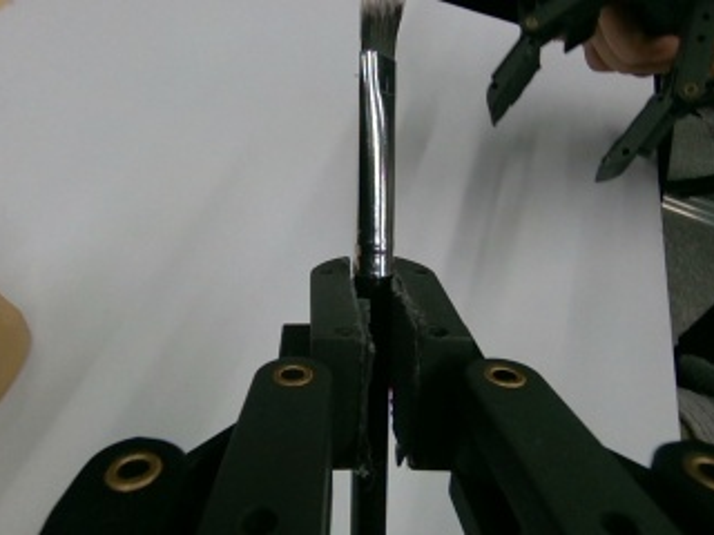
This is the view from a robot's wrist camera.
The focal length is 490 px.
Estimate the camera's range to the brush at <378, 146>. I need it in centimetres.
approx. 9.7 centimetres

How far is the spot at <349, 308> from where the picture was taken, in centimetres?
approx. 8.8 centimetres

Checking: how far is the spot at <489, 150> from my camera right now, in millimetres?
approx. 358 millimetres

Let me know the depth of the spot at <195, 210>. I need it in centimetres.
approx. 27.9 centimetres

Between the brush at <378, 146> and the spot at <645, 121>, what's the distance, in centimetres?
approx. 18.3 centimetres

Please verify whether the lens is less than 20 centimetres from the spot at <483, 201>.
no

